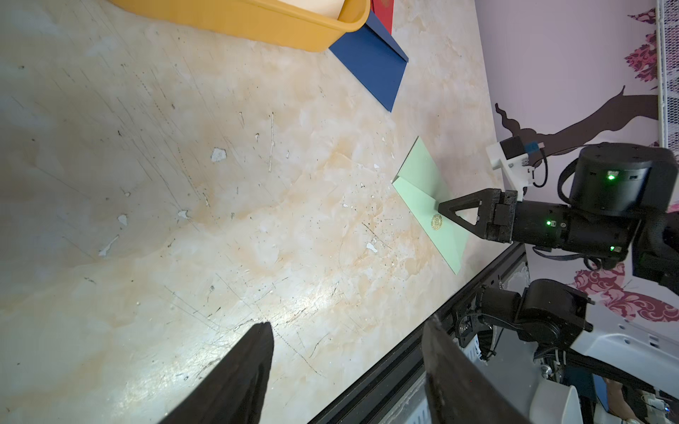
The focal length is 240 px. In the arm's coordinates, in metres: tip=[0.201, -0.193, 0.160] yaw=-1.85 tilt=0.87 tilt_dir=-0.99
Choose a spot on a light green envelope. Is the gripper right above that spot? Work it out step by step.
Light green envelope: pixel (421, 186)
Going straight down, the gripper lands at: (240, 285)
Error right in the picture ≈ 0.281 m
Error up in the picture ≈ 0.121 m
Picture right, in the arm's axes = (cos(yaw), sin(yaw)) = (cos(-1.85), sin(-1.85)) = (-0.276, -0.961)
Picture up, in the arm's axes = (-sin(yaw), cos(yaw)) = (0.961, -0.276)
Move = error right * picture right + error up * picture up = 0.281 * (-0.276, -0.961) + 0.121 * (0.961, -0.276) = (0.039, -0.303) m
New position = tip + move = (0.201, -0.193) + (0.039, -0.303) = (0.240, -0.496) m
Length of the move = sqrt(0.039^2 + (-0.303)^2) = 0.305 m
Lined up (within 0.02 m)? 0.305 >= 0.02, so no
